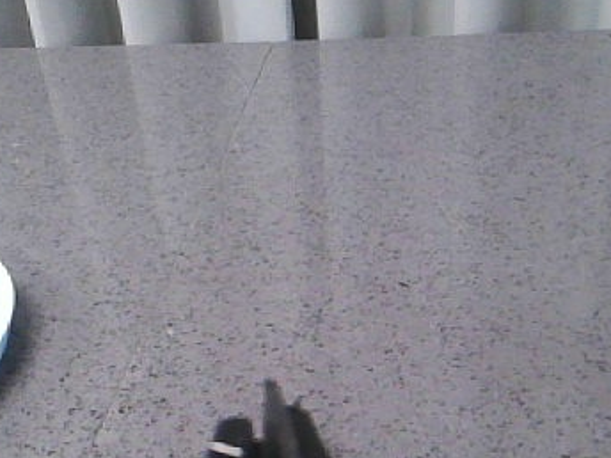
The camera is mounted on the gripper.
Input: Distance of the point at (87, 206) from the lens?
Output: 52.7 centimeters
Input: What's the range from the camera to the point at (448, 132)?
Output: 58.3 centimeters
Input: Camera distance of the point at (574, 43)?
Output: 70.3 centimeters
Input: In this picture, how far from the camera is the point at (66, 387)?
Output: 38.7 centimeters
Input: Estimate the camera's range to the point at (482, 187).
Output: 51.8 centimeters
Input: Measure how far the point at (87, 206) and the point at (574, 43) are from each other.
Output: 40.6 centimeters
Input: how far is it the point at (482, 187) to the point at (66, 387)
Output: 26.5 centimeters
